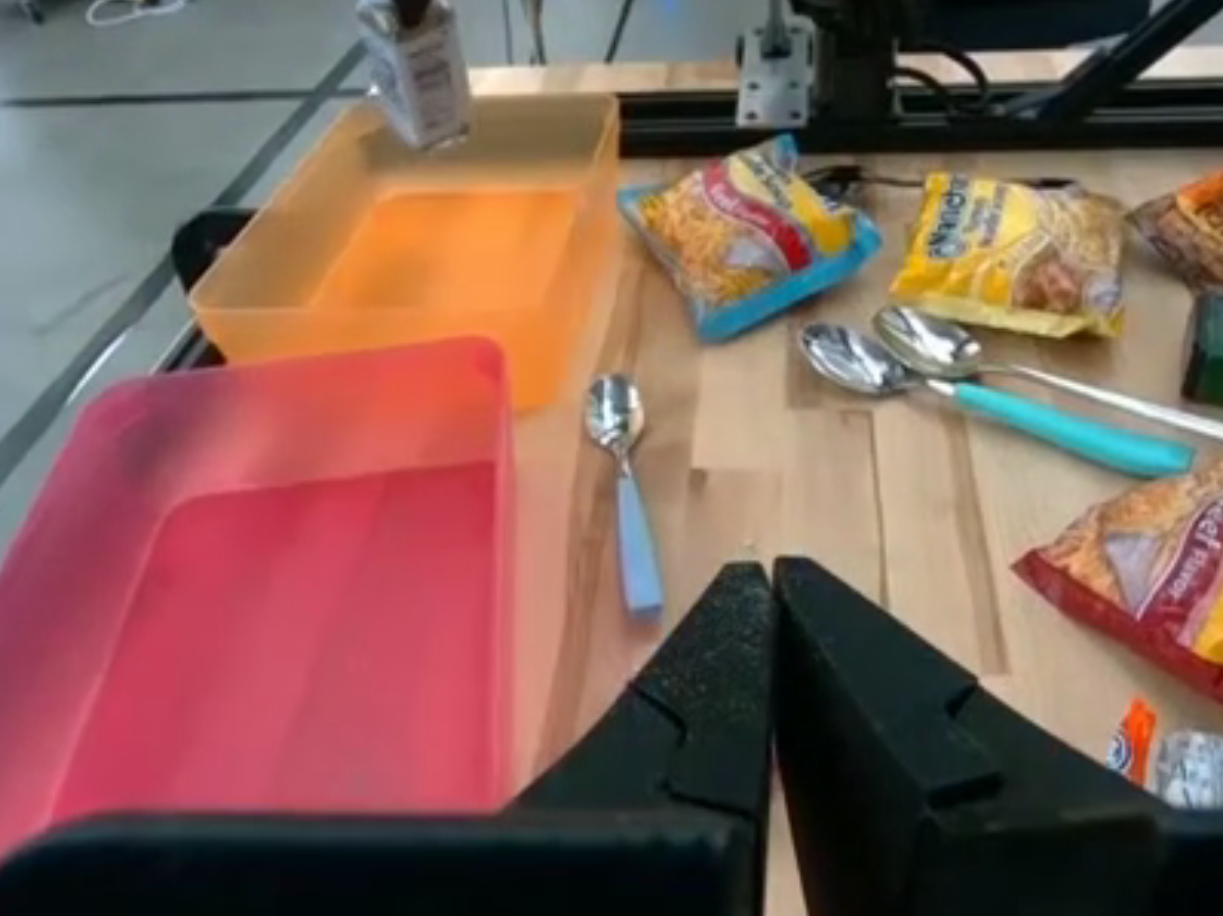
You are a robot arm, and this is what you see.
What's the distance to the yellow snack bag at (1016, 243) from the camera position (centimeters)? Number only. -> 53.3
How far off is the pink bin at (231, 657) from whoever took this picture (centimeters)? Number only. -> 40.8
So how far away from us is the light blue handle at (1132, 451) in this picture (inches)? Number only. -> 17.4
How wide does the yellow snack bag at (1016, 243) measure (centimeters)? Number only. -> 10.6
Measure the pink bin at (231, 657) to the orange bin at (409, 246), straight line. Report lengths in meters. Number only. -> 0.324
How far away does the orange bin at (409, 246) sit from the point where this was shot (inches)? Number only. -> 25.7
